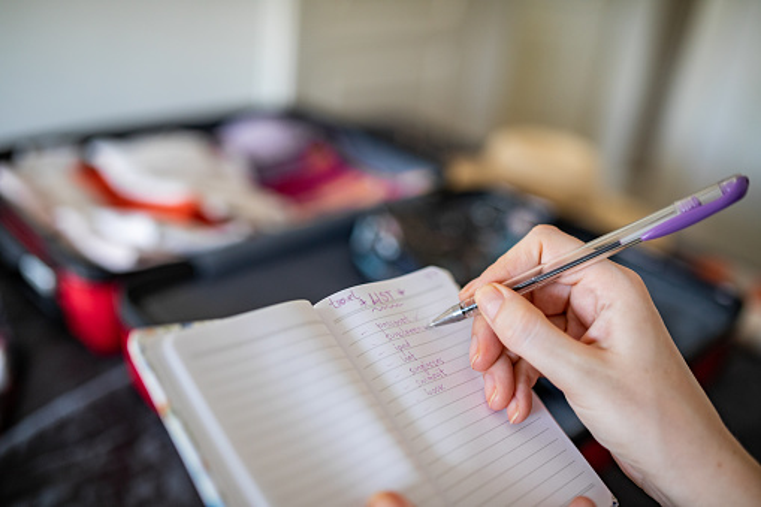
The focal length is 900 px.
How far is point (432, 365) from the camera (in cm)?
37.7
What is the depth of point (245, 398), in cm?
33.5
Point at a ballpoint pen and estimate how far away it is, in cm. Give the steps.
Location: (618, 241)
Edges: (429, 325), (746, 184)
Size in the image = sqrt((746 - 429)**2 + (325 - 184)**2) = 347 px
True size ~ 14.2 cm
Depth = focal length * true size / size in the image = 900 * 14.2 / 347 = 36.8 cm
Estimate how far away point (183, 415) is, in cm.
33.3
